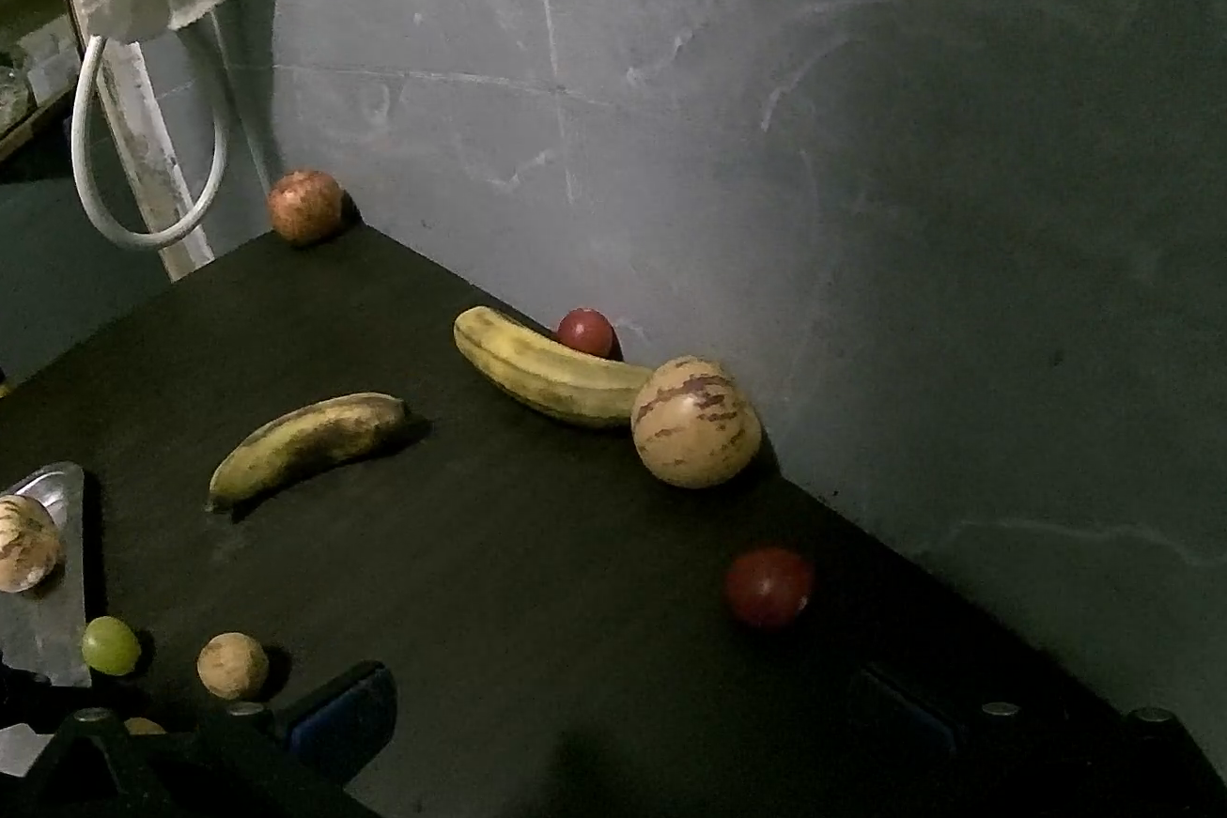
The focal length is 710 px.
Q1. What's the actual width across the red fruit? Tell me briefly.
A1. That'd be about 3.2 cm.

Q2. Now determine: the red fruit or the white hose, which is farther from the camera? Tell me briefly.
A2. The white hose is further away.

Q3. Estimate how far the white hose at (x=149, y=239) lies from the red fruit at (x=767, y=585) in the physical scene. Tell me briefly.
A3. ~71.1 cm

